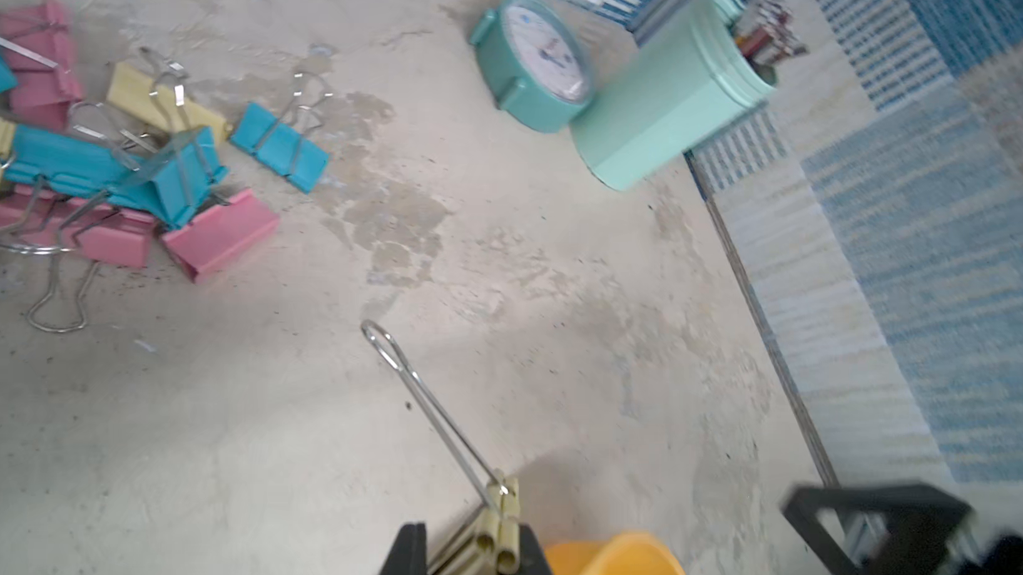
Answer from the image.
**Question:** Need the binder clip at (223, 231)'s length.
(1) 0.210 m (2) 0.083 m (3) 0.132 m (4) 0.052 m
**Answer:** 4

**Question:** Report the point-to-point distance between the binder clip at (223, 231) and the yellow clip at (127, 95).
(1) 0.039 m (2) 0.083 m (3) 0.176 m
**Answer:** 2

